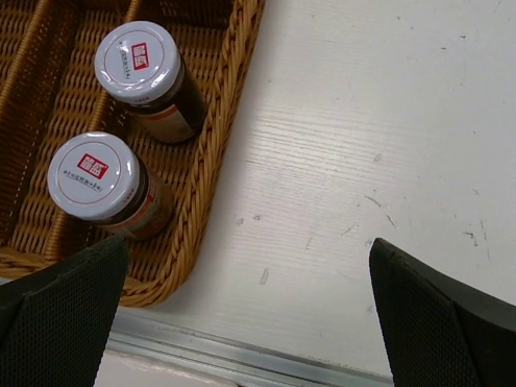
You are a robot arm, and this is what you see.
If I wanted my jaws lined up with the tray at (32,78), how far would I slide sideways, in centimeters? Just about 20.5 centimeters to the left.
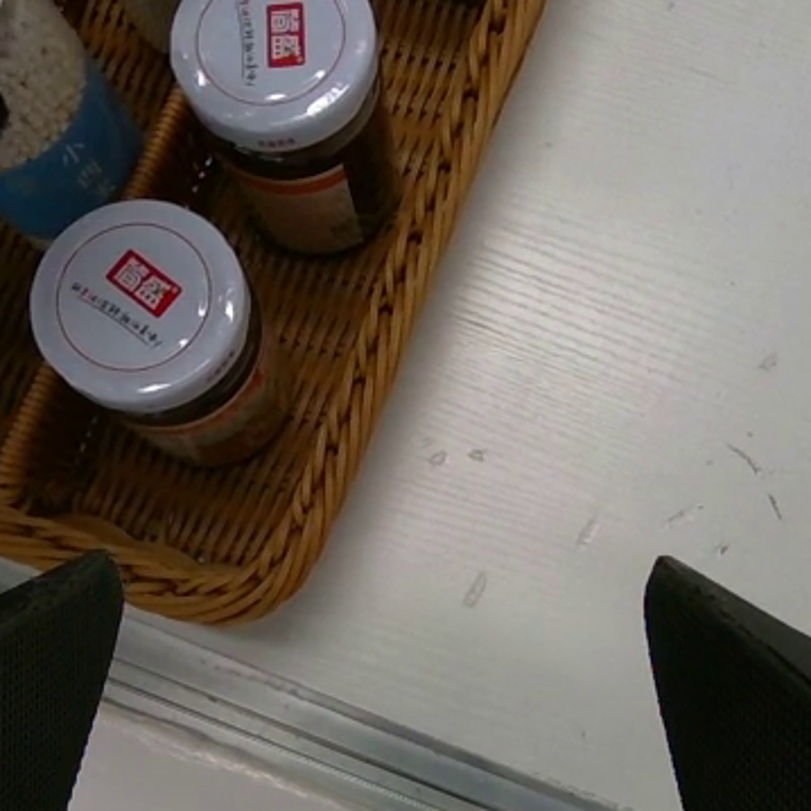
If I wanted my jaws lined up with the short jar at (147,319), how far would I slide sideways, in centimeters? Just about 7.0 centimeters to the left.
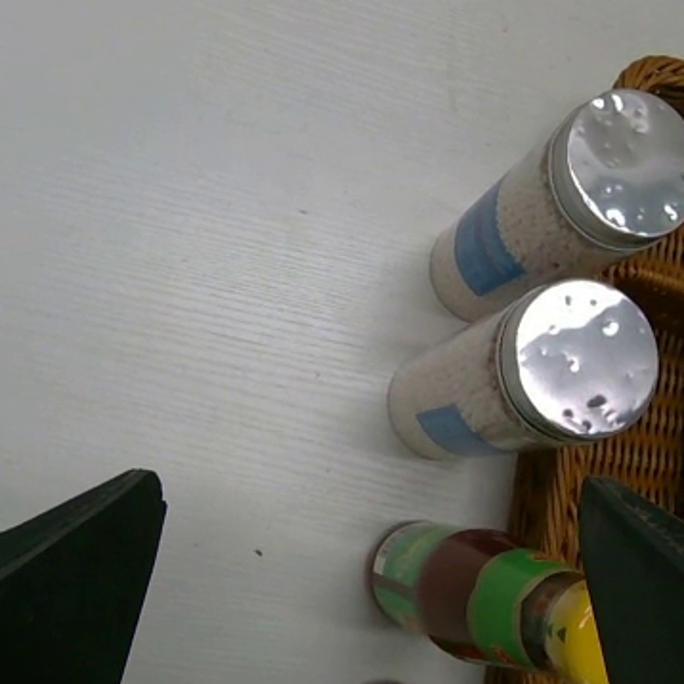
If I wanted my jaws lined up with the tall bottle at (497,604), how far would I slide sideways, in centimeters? Just about 3.9 centimeters to the right.
